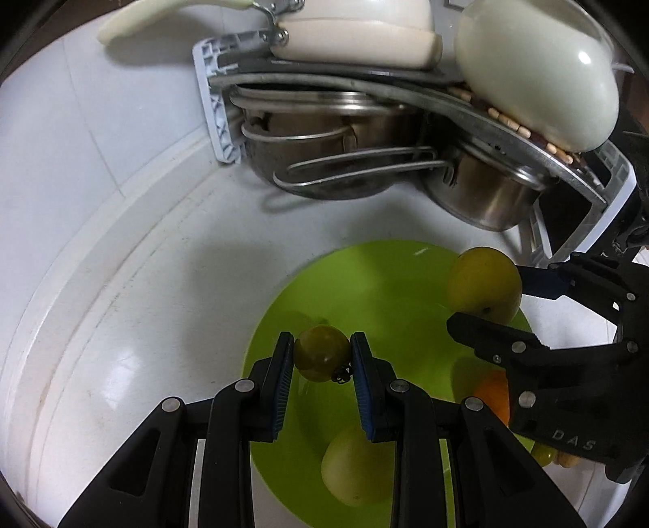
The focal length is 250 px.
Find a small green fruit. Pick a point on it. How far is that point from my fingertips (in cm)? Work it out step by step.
Where the fingertips would meet: pixel (321, 341), depth ≈ 13.1 cm
Small green fruit: pixel (321, 353), depth ≈ 10.3 cm
Ahead = object depth - fingertip depth = 10.3 - 13.1 = -2.8 cm
Right of the fingertips ≈ 0.0 cm
Down from the fingertips ≈ -0.2 cm
Straight-line distance = √(ahead² + right² + down²) = √((-2.8)² + 0.0² + (-0.2)²) = 2.8 cm
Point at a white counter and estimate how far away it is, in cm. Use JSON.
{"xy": [121, 325], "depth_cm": 16.8}
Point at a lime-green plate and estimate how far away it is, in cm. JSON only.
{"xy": [389, 293], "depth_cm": 18.2}
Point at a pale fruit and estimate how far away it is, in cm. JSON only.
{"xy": [353, 467], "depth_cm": 8.6}
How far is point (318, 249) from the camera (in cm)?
21.4
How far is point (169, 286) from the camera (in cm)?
19.1
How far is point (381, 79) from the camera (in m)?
0.135
